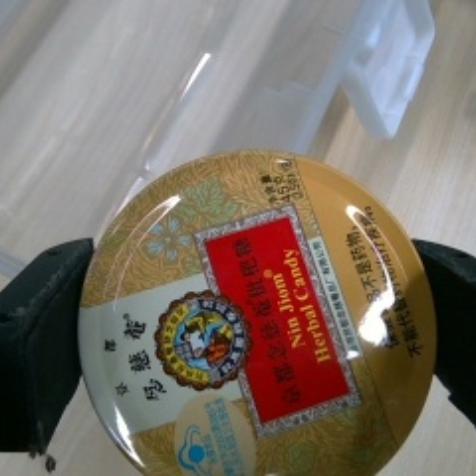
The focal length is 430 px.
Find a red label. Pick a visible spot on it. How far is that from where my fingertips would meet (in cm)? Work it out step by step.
Where the fingertips would meet: at (249, 266), depth ≈ 11.4 cm
Red label: at (256, 260), depth ≈ 8.0 cm
Forward = object depth - fingertip depth = 8.0 - 11.4 = -3.4 cm
Right of the fingertips ≈ -0.1 cm
Down from the fingertips ≈ -0.3 cm
Total distance = sqrt(forward^2 + right^2 + down^2) = sqrt((-3.4)^2 + (-0.1)^2 + (-0.3)^2) = 3.4 cm
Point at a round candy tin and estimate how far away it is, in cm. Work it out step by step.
Position in the image: (260, 332)
Opposite edges: (82, 312), (433, 312)
Size in pixels = 433 - 82 = 351 px
Real size ≈ 6.6 cm
Distance = focal length * real size / size in pixels = 430 * 6.6 / 351 = 8.1 cm
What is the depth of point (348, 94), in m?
0.178
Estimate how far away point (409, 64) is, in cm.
20.2
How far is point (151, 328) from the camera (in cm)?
7.8
